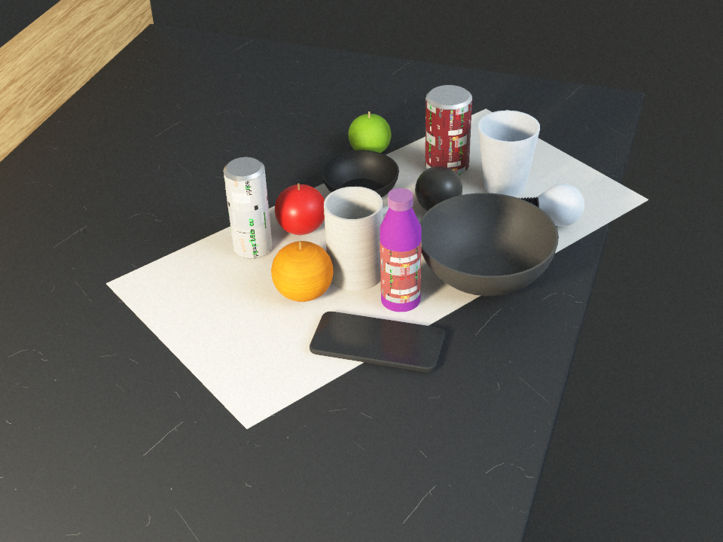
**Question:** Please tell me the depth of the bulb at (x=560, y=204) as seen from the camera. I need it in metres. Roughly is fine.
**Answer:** 1.4

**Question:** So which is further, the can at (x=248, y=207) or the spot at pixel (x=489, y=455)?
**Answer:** can at (x=248, y=207)

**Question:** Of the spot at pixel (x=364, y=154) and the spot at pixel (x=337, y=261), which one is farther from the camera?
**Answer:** spot at pixel (x=364, y=154)

